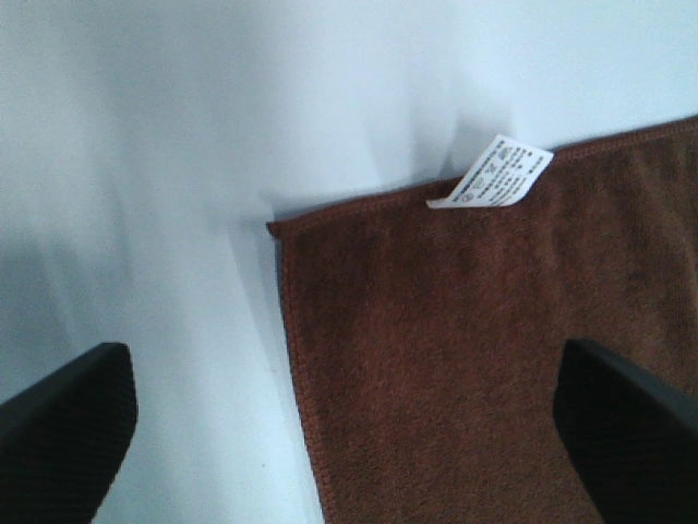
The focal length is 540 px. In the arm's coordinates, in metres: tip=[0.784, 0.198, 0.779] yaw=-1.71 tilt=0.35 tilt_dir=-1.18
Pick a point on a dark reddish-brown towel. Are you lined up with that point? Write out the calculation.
Dark reddish-brown towel: pixel (430, 319)
Where the gripper would land: (293, 308)
Gap right in the picture: about 0.050 m
Gap up in the picture: about -0.008 m
Picture right, in the arm's axes = (cos(yaw), sin(yaw)) = (cos(-1.71), sin(-1.71)) = (-0.139, -0.990)
Picture up, in the arm's axes = (-sin(yaw), cos(yaw)) = (0.990, -0.139)
Move = gap right * picture right + gap up * picture up = 0.050 * (-0.139, -0.990) + (-0.008) * (0.990, -0.139) = (-0.015, -0.048) m
New position = tip + move = (0.784, 0.198) + (-0.015, -0.048) = (0.769, 0.150) m
Length of the move = sqrt((-0.015)^2 + (-0.048)^2) = 0.050 m
Lined up (within 0.02 m)? 0.050 >= 0.02, so no
